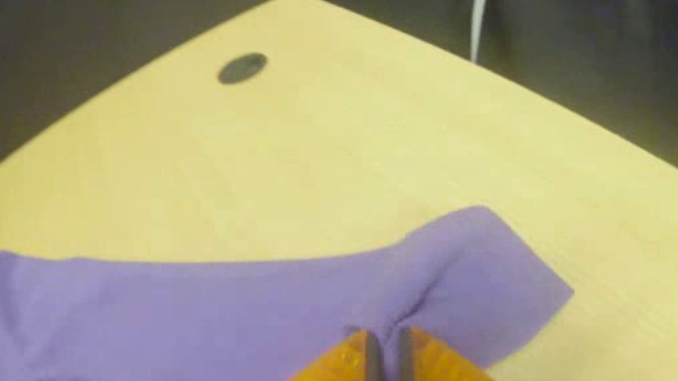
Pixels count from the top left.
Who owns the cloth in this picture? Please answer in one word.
Unknown
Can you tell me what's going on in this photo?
An orange-tipped gripper is at a piece of purple fabric lying on a pale yellowish table that has a dark oval spot near its far corner.
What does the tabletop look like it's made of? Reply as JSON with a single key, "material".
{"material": "wood or wood laminate"}
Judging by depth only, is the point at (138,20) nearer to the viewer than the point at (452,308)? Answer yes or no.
No.
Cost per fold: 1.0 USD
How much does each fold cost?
1.0 USD per fold
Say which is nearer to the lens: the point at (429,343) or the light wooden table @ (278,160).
The point at (429,343).
